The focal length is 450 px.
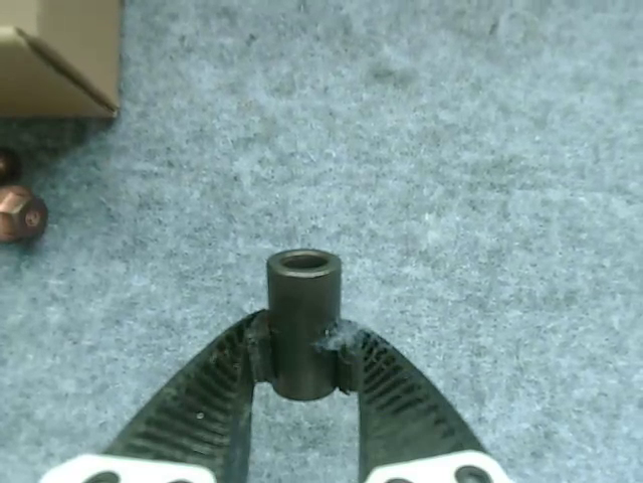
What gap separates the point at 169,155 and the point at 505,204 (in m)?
0.12

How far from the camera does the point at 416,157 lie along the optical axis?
16.4 centimetres

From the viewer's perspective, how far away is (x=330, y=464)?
0.511 ft

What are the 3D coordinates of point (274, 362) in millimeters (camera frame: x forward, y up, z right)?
(113, -30, -14)

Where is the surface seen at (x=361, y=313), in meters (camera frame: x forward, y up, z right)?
(0.159, -0.025, 0.010)

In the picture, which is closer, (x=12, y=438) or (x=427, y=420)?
(x=427, y=420)

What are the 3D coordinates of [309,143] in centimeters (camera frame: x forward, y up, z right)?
(16.4, 3.6, -0.8)

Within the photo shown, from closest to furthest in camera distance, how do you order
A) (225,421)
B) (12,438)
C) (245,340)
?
(225,421)
(245,340)
(12,438)

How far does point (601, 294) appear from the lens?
6.35 inches

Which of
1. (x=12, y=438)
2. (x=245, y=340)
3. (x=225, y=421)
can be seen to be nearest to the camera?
(x=225, y=421)

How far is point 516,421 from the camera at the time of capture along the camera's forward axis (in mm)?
158

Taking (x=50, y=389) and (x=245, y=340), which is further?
(x=50, y=389)

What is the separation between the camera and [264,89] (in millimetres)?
166

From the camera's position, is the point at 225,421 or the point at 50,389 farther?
the point at 50,389

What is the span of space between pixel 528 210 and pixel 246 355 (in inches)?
4.48

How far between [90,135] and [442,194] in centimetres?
12.8

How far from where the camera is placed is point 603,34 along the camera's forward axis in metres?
0.17

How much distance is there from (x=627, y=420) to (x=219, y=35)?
20.0 centimetres

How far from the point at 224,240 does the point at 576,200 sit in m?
0.13

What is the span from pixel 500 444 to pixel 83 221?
0.541ft

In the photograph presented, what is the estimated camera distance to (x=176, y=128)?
16.4cm

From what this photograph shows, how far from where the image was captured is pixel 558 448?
0.16 meters

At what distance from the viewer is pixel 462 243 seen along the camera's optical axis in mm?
162
